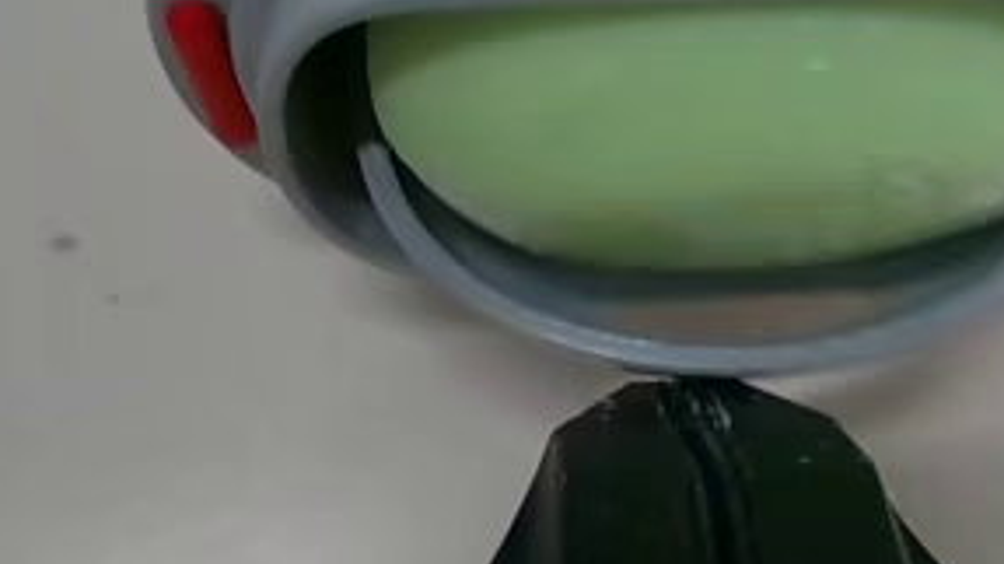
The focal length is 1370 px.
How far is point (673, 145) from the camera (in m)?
0.083
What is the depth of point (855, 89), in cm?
8.2
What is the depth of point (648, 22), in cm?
8.1
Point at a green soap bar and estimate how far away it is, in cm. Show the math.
Pixel: (722, 131)
Edges: (731, 5), (740, 268)
Span in pixels = sqrt((740 - 731)^2 + (268 - 5)^2) = 263 px
True span: about 1.7 cm
Depth = focal length * true span / span in pixels = 1370 * 1.7 / 263 = 8.9 cm
